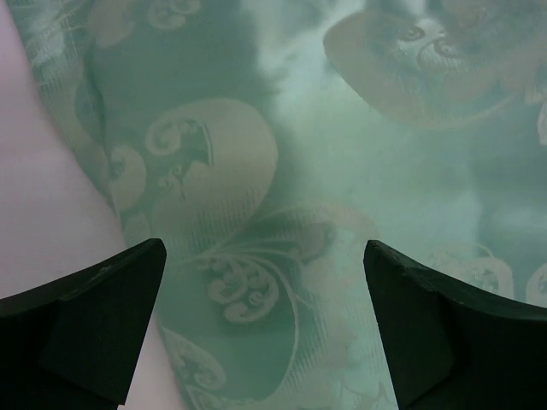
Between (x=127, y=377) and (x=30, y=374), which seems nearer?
(x=30, y=374)

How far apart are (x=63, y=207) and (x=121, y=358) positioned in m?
0.164

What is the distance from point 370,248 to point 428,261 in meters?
0.109

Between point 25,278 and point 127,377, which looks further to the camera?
point 25,278

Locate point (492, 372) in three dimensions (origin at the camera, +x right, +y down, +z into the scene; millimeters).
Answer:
(41, 31, 62)

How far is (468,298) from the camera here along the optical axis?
0.259ft

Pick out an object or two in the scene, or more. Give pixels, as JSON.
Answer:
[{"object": "patterned cloth", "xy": [342, 171]}]

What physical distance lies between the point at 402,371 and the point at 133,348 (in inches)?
3.65

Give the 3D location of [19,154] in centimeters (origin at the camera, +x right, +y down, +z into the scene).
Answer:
(-16.9, -3.7, 21.8)

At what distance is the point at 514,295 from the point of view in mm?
245

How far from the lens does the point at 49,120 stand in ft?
0.709

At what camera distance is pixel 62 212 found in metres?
0.232

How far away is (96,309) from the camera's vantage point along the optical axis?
9.5cm

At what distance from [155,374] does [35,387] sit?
240 millimetres

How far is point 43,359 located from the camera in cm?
7.4

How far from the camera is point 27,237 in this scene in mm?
231

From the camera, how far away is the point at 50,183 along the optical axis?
226 mm

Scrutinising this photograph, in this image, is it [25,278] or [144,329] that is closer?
[144,329]
